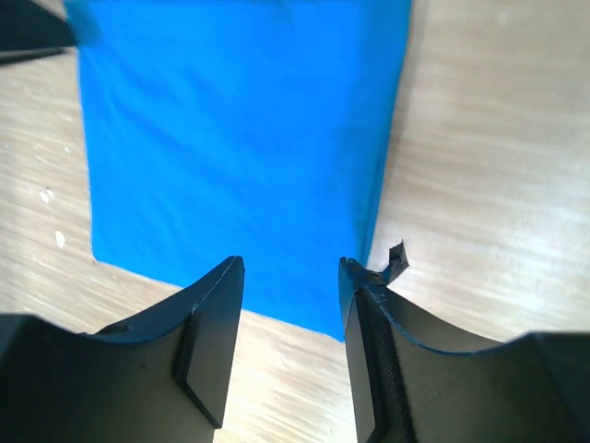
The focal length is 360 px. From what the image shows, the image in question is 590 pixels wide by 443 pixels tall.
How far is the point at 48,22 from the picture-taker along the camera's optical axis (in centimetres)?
21.1

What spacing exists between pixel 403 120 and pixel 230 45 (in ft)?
0.365

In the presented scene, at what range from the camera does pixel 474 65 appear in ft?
0.594

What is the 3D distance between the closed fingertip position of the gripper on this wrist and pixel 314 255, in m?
0.085

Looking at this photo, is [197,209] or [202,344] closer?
[202,344]

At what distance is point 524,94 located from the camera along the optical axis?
0.579 feet

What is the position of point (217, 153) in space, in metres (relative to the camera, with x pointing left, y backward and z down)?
(0.052, -0.238, -0.044)

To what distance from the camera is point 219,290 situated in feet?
0.341

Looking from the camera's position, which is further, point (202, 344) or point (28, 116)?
point (28, 116)

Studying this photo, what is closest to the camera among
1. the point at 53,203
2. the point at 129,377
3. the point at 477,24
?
the point at 129,377

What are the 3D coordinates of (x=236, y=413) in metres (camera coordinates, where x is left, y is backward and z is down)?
(0.052, -0.313, 0.168)

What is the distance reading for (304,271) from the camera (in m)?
0.239

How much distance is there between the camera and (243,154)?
23.1cm

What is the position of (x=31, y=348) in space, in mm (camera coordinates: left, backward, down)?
(27, -36, 13)

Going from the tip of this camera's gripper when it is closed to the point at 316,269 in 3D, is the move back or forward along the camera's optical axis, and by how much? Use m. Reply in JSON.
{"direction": "forward", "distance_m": 0.086}

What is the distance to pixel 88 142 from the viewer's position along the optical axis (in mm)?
276

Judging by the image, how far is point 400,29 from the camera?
0.184 metres

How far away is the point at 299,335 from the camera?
10.47 inches

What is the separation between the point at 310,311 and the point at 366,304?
14.9 centimetres

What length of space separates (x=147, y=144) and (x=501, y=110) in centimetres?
22.6

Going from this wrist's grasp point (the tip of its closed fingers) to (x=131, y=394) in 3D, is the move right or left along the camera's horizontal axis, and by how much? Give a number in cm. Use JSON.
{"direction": "left", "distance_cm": 2.4}

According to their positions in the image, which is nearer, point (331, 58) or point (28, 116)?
point (331, 58)

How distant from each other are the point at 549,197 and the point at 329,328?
14.8 cm

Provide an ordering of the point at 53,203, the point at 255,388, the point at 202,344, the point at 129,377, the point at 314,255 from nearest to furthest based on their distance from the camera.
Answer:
the point at 129,377 → the point at 202,344 → the point at 314,255 → the point at 255,388 → the point at 53,203

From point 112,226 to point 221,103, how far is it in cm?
14.6

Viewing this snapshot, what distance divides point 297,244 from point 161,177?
0.113m

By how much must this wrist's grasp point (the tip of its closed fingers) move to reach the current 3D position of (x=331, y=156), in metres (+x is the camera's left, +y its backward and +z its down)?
(-0.023, -0.063, -0.056)
